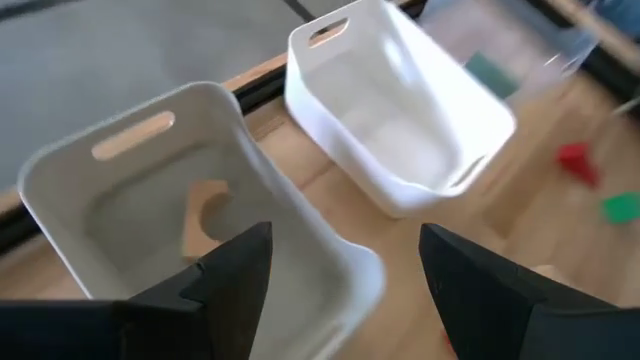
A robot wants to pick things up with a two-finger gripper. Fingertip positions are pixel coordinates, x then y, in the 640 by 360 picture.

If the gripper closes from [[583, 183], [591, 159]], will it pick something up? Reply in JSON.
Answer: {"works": true}

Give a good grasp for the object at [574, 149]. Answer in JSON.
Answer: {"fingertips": [[568, 175], [572, 140]]}

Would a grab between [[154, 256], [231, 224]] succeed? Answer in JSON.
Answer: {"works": true}

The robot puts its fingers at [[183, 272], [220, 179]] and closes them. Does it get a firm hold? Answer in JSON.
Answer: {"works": true}

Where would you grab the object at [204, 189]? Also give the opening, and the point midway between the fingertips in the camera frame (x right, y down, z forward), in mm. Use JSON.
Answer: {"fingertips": [[172, 214], [220, 227]], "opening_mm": 39, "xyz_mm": [-103, 31, 264]}

